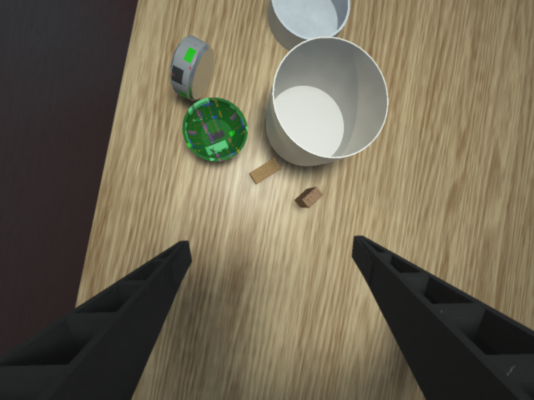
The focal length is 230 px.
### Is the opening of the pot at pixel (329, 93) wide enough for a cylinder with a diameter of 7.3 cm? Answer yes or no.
Yes

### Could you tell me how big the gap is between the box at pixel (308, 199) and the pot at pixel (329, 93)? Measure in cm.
About 3.6 cm

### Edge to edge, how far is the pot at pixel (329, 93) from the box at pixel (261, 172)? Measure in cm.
About 1.1 cm

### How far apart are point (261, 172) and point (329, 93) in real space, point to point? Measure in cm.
About 19.6 cm

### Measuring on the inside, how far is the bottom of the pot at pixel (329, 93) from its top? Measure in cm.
About 11.2 cm

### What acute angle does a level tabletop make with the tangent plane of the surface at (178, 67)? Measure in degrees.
About 32°

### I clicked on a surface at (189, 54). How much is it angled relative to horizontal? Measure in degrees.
About 2°

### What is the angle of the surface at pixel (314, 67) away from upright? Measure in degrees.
About 4°

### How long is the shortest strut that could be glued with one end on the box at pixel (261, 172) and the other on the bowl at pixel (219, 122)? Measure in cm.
About 4.0 cm

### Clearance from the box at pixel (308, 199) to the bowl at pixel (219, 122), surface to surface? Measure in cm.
About 12.8 cm

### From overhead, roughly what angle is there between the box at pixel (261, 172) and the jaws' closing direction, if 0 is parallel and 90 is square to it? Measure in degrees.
About 31°

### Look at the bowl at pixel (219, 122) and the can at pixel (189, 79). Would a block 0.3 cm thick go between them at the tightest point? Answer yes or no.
Yes

